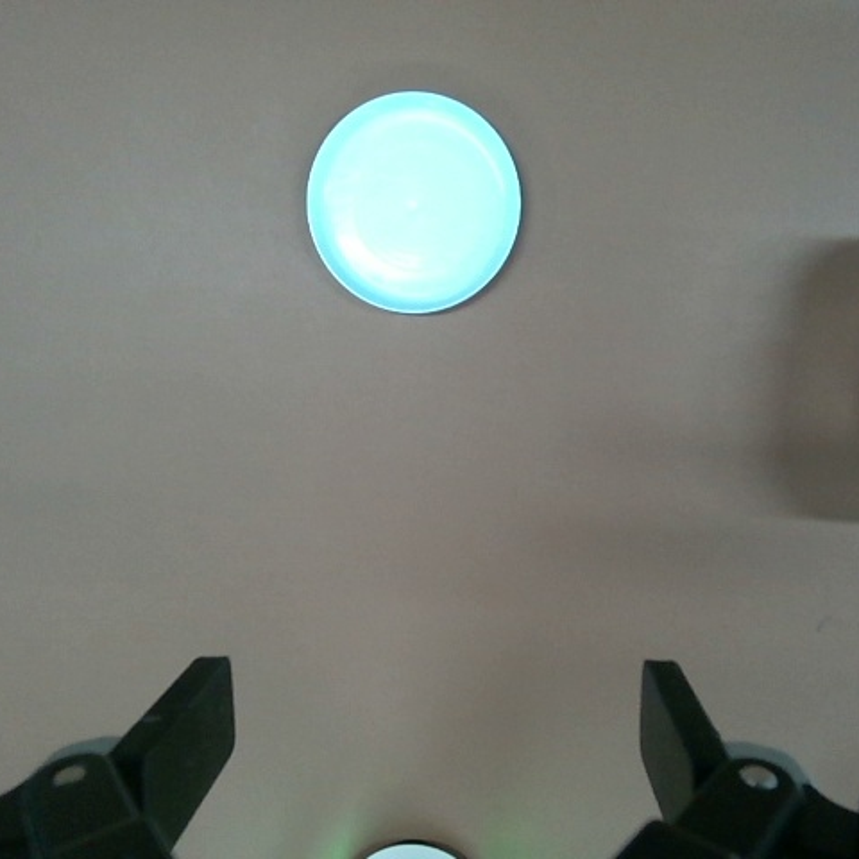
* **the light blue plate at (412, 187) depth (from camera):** 61 cm
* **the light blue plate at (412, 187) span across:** 18 cm
